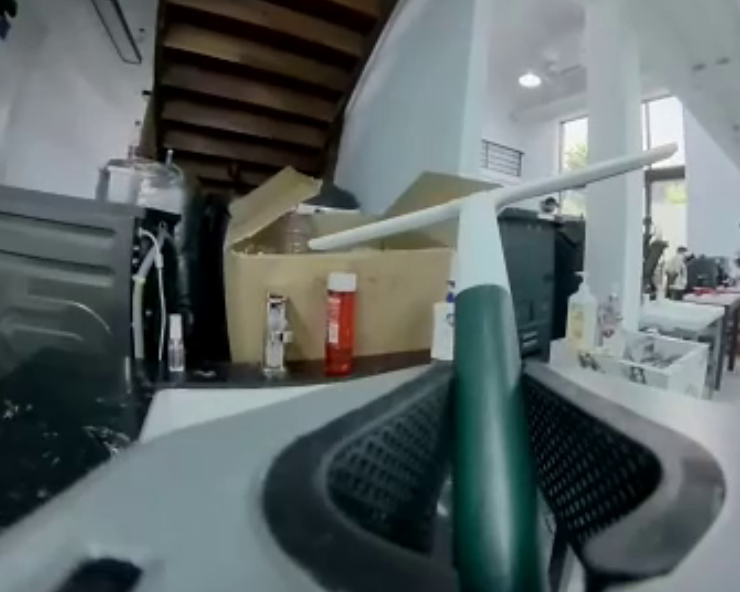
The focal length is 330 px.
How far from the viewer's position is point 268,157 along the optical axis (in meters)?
2.511

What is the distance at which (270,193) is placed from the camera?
95.7 centimetres

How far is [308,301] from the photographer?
2.576ft

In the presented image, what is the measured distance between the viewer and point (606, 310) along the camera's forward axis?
3.665 ft

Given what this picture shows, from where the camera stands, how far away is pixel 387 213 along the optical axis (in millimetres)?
1321

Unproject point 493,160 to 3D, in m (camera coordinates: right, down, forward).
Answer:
(2.136, -2.398, 5.306)

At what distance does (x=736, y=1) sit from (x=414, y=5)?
222.0cm

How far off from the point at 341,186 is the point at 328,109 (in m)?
0.600

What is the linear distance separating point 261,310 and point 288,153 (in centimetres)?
215.1

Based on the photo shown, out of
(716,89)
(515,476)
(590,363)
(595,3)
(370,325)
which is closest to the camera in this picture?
(515,476)

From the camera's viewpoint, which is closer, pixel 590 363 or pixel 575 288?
pixel 590 363

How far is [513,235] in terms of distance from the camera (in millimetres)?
1355

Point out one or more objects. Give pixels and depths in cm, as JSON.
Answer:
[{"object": "green handle", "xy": [491, 438], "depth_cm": 9.2}, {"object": "white blade", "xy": [509, 197], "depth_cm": 14.6}]

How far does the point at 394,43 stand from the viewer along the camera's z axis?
1756mm

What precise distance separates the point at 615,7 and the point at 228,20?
223.1cm

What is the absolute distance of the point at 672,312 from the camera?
1.514m

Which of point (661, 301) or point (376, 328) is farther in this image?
point (661, 301)

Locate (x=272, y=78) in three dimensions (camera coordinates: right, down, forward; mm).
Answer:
(-728, -1362, 1960)
